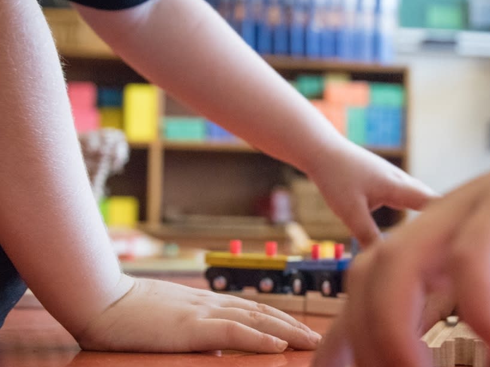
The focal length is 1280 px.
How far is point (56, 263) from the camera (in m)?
1.75
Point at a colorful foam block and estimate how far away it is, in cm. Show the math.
Pixel: (141, 112)
Endpoints: (141, 83), (141, 141)
Apparent span = 141 - 83 = 58 px
Physical span ~ 18.5 cm
Depth = focal length * physical span / apparent span = 1280 * 18.5 / 58 = 408.3 cm
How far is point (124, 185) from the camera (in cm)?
431.9
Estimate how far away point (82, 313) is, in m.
1.76
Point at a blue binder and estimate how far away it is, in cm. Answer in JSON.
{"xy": [300, 9], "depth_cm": 422.3}
